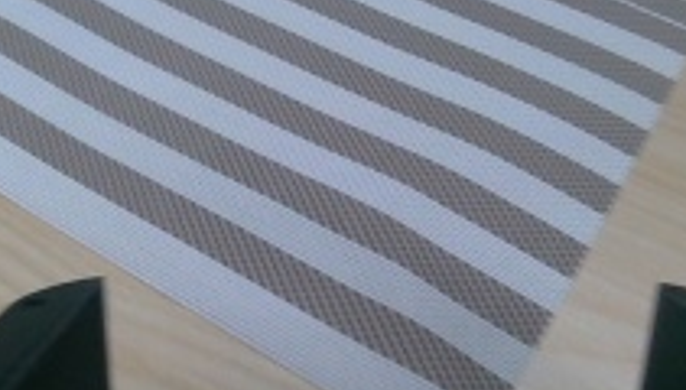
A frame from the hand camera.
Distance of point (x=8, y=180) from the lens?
Approx. 19.6cm
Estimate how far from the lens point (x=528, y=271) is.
Approx. 18.9cm
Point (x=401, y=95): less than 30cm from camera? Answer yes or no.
Yes
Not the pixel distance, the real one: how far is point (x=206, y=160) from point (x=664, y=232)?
Approx. 12.9cm
